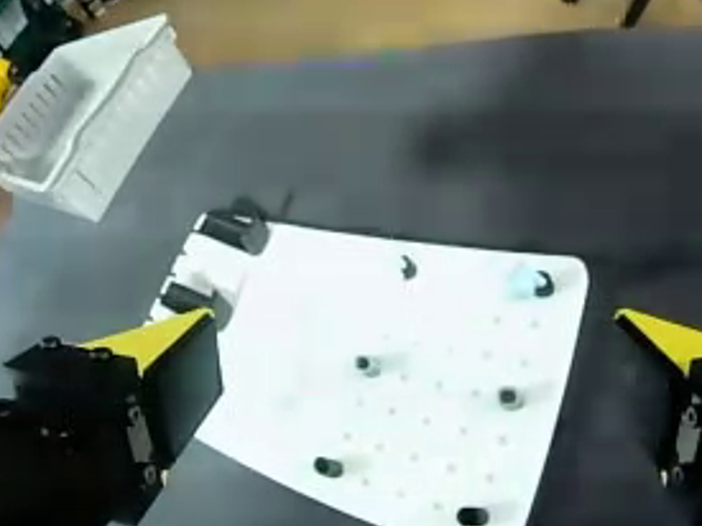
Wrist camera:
[request] Along the viewing direction, how far away is the surface at (292, 80)? Reply in plain English.
[reply] Seen from the camera, the surface at (292, 80) lies at a depth of 48.7 cm.
[request] Measure how much further back the surface at (3, 70) is relative to the surface at (542, 44). Reply in plain English.
[reply] The distance from the camera to the surface at (3, 70) minus the distance to the surface at (542, 44) comes out to 211.1 cm.
[request] From the camera's point of view, is the surface at (312, 248) or the surface at (501, 361) farther away? Reply in plain English.
[reply] Depth comparison of the surface at (501, 361) and the surface at (312, 248): the farther is the surface at (312, 248).
[request] What's the as-the-crow-flies distance from the surface at (292, 80) to the surface at (386, 409)? Reply in plain English.
[reply] The surface at (386, 409) lies at a distance from the surface at (292, 80) of about 33.2 cm.
[request] The surface at (386, 409) is how far from the camera? Reply in plain English.
[reply] The picture puts the surface at (386, 409) at a depth of 27.7 cm.
[request] I want to know how far the surface at (348, 374) is from the camera. Reply in plain English.
[reply] The estimated depth of the surface at (348, 374) from the camera is 29.9 cm.
[request] How far is the surface at (312, 248) to the surface at (501, 361)? Reply in plain English.
[reply] The distance from the surface at (312, 248) to the surface at (501, 361) is 15.0 cm.
